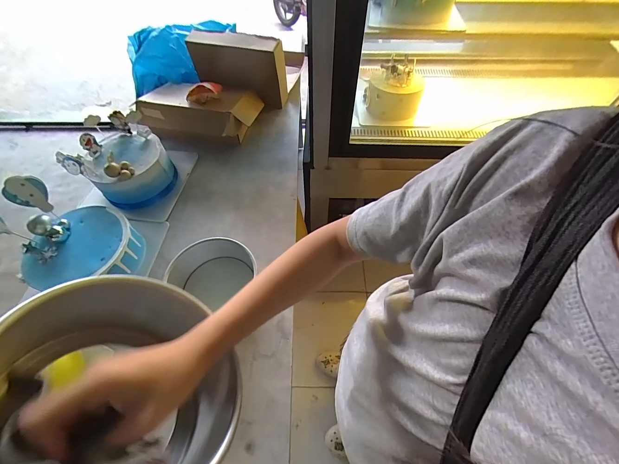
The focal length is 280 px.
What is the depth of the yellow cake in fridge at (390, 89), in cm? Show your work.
Edge pixels: (393, 54), (393, 124)
Physical size ≈ 26.9 cm
Size in the image = 124 − 54 = 70 px
Depth = focal length × physical size / size in the image = 280 × 26.9 / 70 = 107.6 cm
